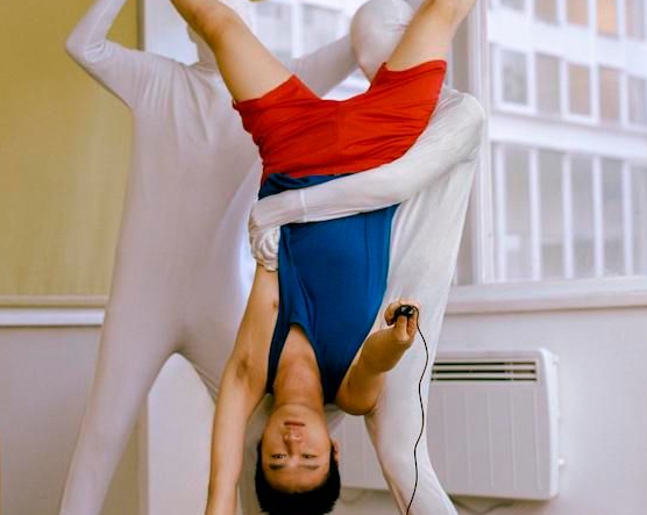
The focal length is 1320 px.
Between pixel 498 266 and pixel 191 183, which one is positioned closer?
pixel 191 183

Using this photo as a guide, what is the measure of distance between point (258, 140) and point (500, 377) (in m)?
1.43

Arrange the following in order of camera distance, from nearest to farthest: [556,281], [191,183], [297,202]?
[297,202], [191,183], [556,281]

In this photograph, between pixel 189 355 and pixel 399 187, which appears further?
pixel 189 355

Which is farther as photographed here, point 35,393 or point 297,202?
point 35,393

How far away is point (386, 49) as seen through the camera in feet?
11.0

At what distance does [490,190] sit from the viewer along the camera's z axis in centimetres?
458

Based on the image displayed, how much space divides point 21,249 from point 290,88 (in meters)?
1.94

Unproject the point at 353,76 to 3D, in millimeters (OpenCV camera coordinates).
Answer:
(115, -706, 5134)

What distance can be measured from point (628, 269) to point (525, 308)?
35 centimetres

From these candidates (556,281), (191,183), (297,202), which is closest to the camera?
(297,202)

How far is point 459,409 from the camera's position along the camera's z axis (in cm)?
425

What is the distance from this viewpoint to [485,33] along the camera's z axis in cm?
458

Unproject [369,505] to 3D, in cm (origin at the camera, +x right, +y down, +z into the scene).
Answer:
(16, 88, 466)

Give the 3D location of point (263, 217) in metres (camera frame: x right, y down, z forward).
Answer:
(-0.14, -0.09, 3.02)

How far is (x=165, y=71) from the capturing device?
3.70 metres

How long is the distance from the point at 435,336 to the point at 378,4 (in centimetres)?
87

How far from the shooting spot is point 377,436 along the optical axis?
3.09 m

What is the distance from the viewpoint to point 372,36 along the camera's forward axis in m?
3.35

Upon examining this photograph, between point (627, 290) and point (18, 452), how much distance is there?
219cm

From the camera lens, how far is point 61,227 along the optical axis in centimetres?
486

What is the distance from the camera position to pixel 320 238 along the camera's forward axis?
299 centimetres

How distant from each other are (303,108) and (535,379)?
144 centimetres
